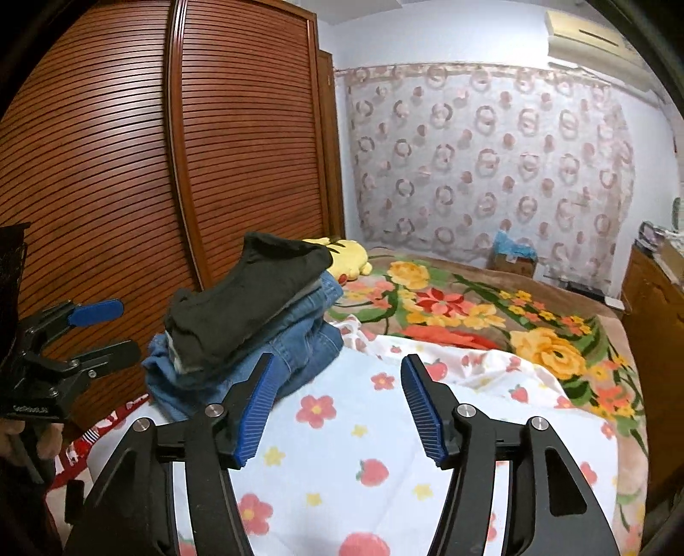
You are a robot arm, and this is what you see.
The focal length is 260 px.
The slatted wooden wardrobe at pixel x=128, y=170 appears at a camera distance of 517mm.
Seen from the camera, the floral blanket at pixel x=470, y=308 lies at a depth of 953mm.
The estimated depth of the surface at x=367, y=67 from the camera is 1533mm.
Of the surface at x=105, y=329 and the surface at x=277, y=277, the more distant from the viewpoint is the surface at x=105, y=329.
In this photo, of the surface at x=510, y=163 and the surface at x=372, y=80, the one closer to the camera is the surface at x=510, y=163.
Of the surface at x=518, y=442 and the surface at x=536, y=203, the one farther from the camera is the surface at x=536, y=203.
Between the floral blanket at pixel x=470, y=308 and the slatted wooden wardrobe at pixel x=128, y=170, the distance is 1228mm.
